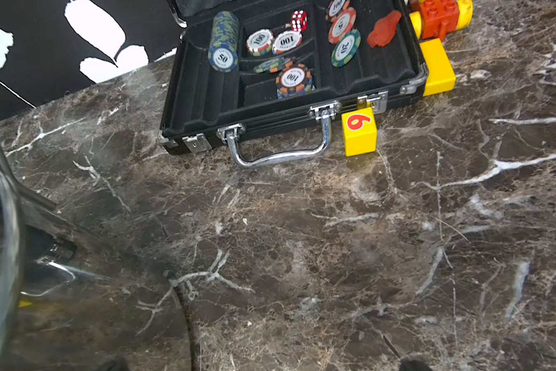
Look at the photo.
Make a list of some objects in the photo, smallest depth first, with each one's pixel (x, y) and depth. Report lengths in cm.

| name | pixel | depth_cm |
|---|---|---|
| yellow block | [359, 129] | 25.0 |
| yellow block | [442, 77] | 25.5 |
| red plastic piece | [384, 31] | 29.2 |
| poker chip | [297, 79] | 29.5 |
| poker chip | [345, 50] | 29.7 |
| poker chip | [345, 21] | 31.3 |
| poker chip | [274, 65] | 32.8 |
| poker chip | [287, 40] | 35.0 |
| red dice | [299, 21] | 35.0 |
| poker chip | [259, 43] | 36.5 |

